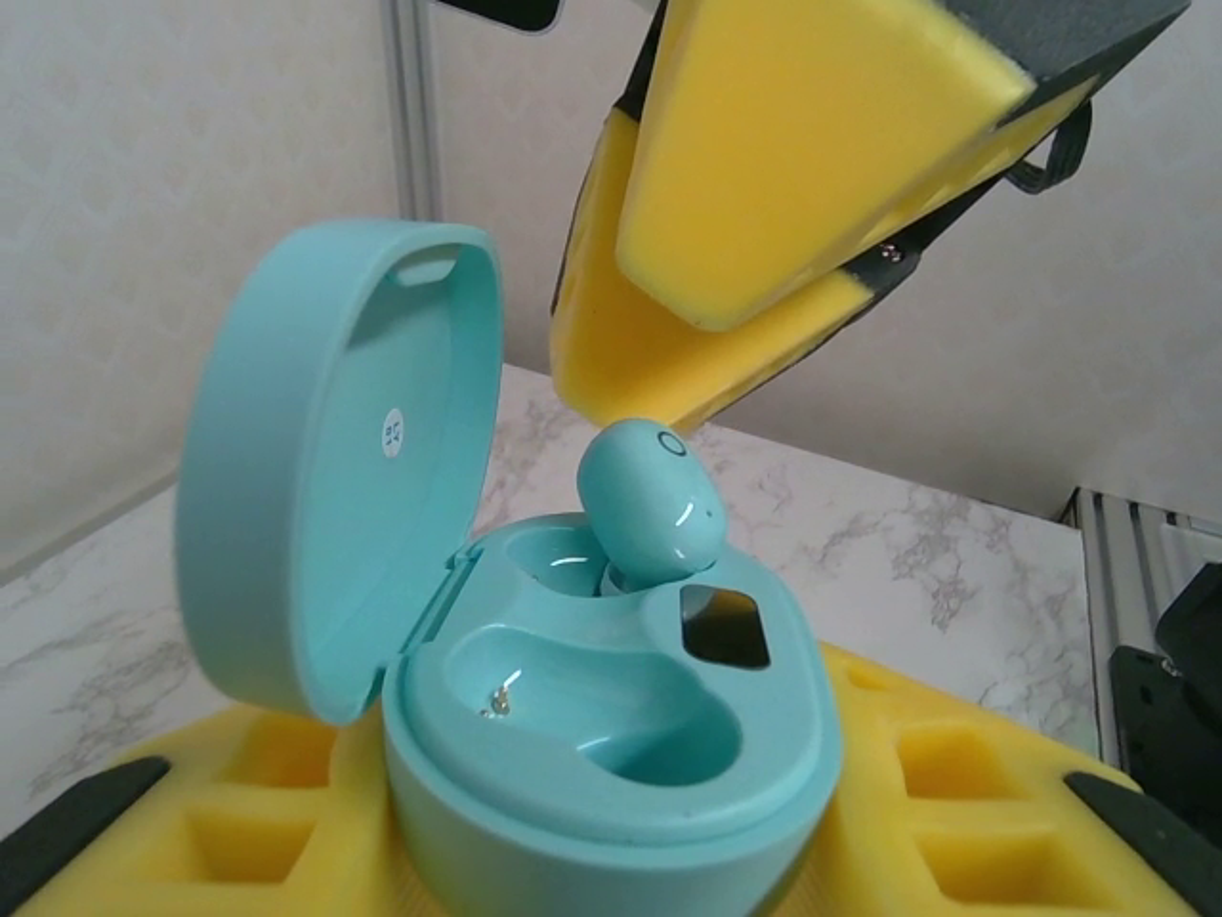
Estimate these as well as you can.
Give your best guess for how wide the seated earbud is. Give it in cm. ~1.5 cm.
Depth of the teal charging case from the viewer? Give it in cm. ~6.4 cm.
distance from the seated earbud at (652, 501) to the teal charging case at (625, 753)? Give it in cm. ~2.8 cm.
